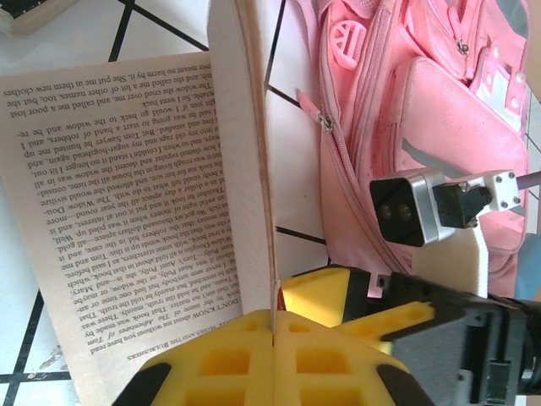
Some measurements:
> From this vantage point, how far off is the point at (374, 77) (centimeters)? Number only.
25.7
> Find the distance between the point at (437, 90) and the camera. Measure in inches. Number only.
11.2
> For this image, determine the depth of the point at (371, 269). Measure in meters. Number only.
0.258
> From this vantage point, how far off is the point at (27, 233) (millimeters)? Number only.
157
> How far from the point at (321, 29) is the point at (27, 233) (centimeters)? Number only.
24.2
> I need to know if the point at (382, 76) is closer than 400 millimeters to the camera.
yes
